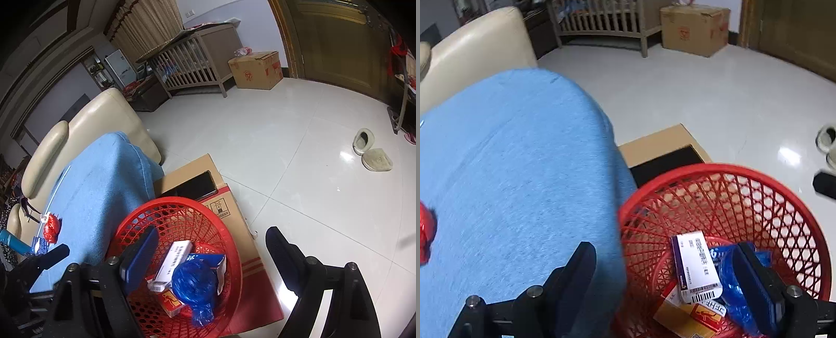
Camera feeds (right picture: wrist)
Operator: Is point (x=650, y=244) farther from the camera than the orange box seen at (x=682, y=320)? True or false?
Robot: True
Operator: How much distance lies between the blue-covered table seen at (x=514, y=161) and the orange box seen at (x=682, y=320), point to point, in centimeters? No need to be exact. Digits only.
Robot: 27
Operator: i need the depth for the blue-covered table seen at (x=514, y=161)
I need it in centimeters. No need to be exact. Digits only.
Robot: 25
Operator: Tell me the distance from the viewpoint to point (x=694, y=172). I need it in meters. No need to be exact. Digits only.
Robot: 0.26
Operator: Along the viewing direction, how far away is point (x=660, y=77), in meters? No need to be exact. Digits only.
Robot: 1.48
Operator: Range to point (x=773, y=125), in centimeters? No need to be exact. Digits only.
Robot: 103
